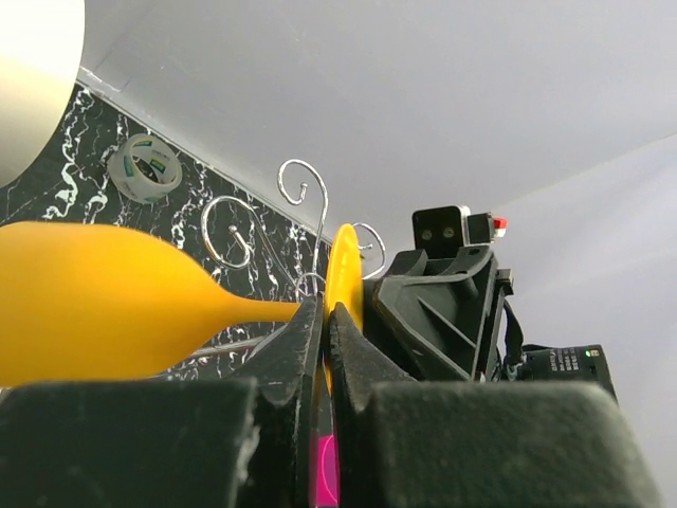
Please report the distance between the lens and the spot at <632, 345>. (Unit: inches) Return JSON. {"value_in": 27.9}
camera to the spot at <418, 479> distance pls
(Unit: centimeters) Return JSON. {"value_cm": 2.9}
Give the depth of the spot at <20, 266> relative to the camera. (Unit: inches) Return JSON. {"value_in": 6.3}
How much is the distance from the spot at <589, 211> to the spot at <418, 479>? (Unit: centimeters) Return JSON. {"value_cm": 98.0}
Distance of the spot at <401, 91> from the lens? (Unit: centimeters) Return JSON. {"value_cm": 72.4}
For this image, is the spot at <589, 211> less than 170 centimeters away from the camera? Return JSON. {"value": true}
